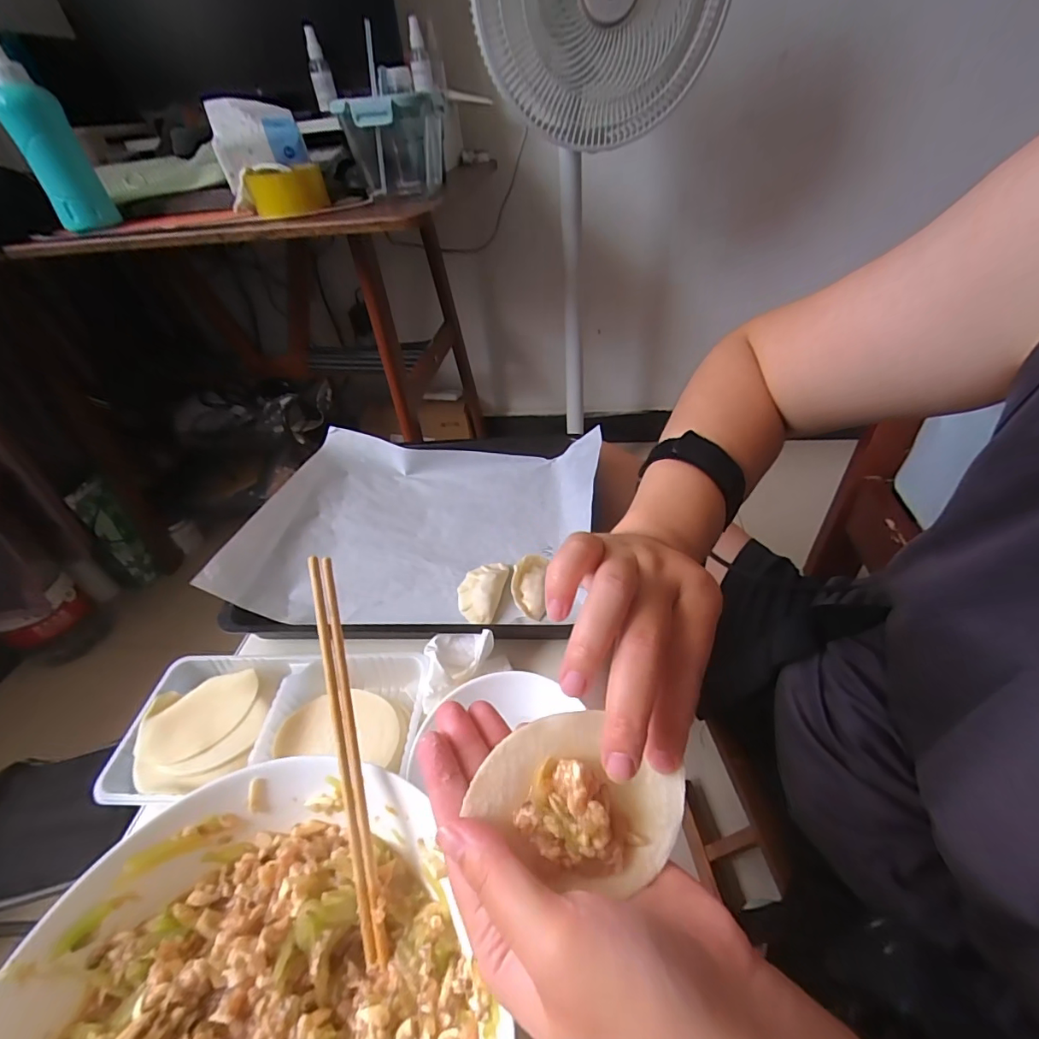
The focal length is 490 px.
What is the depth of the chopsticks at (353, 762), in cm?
24.8
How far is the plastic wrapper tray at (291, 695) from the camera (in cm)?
34.2
